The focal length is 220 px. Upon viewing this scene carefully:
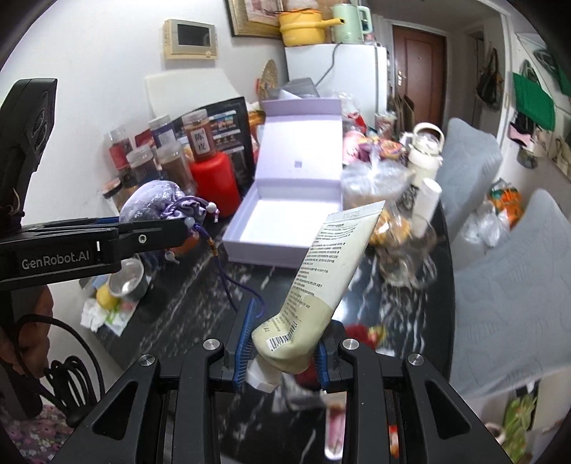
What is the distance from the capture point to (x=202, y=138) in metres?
0.425

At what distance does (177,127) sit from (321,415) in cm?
68.1

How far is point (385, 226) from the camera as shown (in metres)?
0.402

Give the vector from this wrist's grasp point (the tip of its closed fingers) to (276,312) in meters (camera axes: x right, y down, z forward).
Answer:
(-0.009, 0.080, 0.230)

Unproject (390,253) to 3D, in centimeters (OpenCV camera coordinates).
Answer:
(17.4, 1.5, 31.9)

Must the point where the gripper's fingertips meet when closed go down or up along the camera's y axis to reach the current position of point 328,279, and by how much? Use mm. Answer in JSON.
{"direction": "up", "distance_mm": 22}

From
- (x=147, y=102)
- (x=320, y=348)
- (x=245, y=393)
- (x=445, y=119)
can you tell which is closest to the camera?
(x=320, y=348)

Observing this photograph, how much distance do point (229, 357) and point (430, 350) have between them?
347 mm

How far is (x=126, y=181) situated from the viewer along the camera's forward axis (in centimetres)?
42.9

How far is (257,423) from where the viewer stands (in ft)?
0.758

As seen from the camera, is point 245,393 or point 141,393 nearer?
point 141,393

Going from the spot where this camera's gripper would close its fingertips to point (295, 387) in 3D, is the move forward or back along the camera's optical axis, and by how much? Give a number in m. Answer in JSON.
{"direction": "forward", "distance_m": 0.105}

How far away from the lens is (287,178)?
0.535 metres

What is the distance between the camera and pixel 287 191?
55.7 cm

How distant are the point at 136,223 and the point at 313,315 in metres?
0.106

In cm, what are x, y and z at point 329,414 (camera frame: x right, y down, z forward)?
(6.5, 23.1, 22.6)

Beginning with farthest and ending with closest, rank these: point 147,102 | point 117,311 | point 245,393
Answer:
point 147,102, point 117,311, point 245,393

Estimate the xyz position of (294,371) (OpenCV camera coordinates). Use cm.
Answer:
(0.6, 5.6, 8.4)

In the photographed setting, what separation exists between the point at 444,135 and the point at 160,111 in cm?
383.7

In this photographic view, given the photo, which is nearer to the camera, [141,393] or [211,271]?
[141,393]

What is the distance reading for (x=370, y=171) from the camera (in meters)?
0.448

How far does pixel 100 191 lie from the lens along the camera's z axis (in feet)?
1.290

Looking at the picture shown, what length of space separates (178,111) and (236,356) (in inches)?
26.80

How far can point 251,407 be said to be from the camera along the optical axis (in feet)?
0.820

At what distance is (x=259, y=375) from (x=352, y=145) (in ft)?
2.203

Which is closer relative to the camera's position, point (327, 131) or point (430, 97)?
point (327, 131)

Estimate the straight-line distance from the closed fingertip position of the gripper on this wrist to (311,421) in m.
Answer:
0.232
